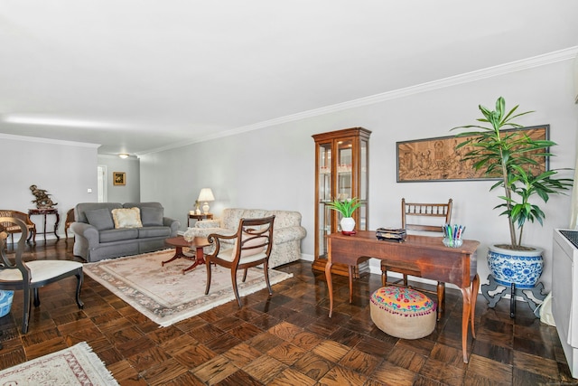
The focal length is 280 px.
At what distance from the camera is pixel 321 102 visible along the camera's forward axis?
14.0 ft

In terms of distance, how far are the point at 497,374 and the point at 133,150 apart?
30.6 ft

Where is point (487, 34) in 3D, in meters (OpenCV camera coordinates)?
(1.70, -1.36, 2.45)

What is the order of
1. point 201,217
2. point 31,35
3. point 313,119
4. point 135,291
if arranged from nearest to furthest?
point 31,35 < point 135,291 < point 313,119 < point 201,217

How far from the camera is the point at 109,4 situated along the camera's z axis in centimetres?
199

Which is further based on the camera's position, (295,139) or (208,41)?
(295,139)

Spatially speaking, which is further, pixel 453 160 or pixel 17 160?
pixel 17 160

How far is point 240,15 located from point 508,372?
10.1 feet

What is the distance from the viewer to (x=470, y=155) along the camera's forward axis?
2.94 metres

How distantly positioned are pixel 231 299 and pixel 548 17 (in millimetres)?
3703

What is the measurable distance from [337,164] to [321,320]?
222cm

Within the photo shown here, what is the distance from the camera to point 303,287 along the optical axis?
3.42 m

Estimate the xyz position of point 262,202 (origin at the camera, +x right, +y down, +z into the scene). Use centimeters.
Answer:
(-52, 19, 557)

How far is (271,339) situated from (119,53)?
2915mm

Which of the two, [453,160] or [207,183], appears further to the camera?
[207,183]

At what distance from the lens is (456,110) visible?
334 cm

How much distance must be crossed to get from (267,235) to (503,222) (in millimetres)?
2609

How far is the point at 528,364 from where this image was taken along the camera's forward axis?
1894mm

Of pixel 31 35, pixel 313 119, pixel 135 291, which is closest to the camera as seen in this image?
pixel 31 35

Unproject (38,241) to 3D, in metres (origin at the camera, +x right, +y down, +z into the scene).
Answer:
(-5.73, 1.11, 6.51)

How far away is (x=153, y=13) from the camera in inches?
82.5

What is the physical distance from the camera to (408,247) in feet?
7.11

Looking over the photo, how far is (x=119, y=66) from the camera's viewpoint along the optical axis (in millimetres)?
2986
